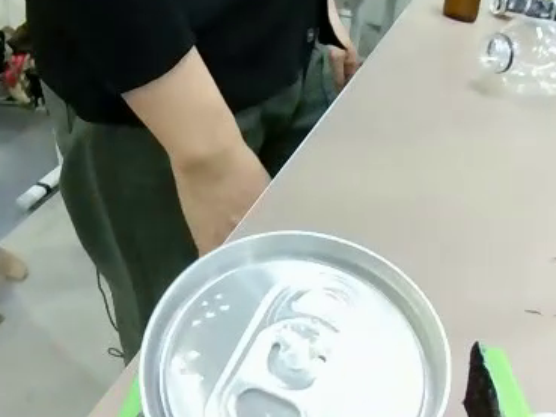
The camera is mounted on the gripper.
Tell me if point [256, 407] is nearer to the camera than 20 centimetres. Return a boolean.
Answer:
true
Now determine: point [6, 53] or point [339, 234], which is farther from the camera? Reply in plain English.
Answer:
Point [6, 53] is the more distant one.
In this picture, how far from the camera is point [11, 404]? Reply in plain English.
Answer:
I'd estimate 111.4 centimetres.
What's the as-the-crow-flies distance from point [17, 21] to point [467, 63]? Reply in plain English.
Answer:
Roughly 229.3 centimetres.
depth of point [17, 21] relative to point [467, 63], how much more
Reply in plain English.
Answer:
165.6 centimetres more distance.
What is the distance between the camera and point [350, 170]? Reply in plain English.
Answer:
37.0 centimetres.
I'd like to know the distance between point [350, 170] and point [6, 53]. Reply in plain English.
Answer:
Estimated: 232.5 centimetres.
